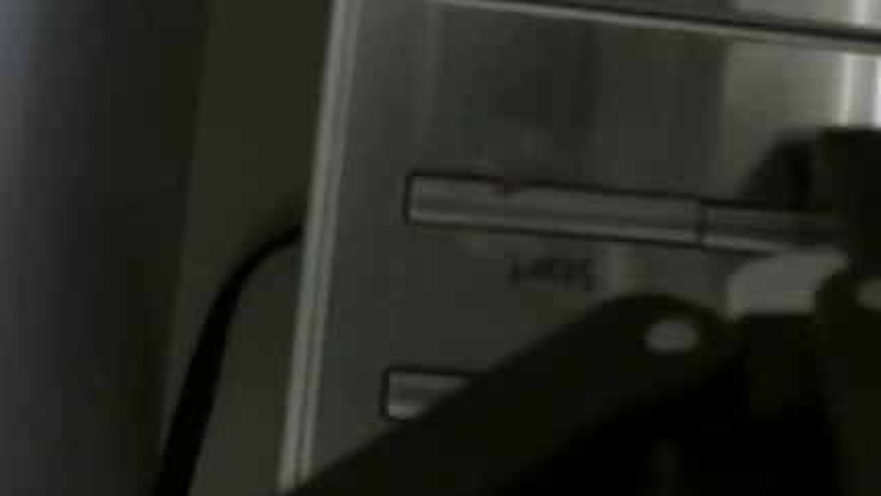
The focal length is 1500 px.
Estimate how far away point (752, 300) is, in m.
0.16
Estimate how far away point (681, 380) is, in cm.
11.3
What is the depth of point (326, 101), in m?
0.16
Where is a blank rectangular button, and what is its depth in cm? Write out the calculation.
Pixel: (445, 201)
Edges: (407, 196), (697, 224)
Size in the image = √((697 − 407)² + (224 − 196)²) = 291 px
Real size ≈ 3.2 cm
Distance = focal length × real size / size in the image = 1500 × 3.2 / 291 = 16.5 cm
